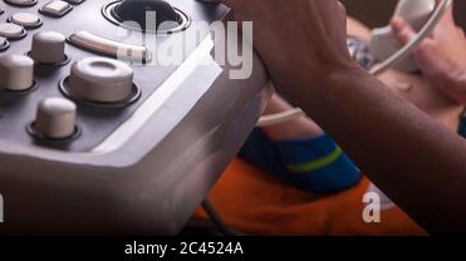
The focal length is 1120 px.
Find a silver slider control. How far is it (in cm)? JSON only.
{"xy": [109, 47], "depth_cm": 78.0}
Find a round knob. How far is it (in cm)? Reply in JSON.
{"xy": [147, 13], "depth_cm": 83.4}
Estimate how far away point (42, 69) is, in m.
0.746
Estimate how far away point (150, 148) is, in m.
0.687
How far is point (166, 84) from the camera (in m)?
0.757
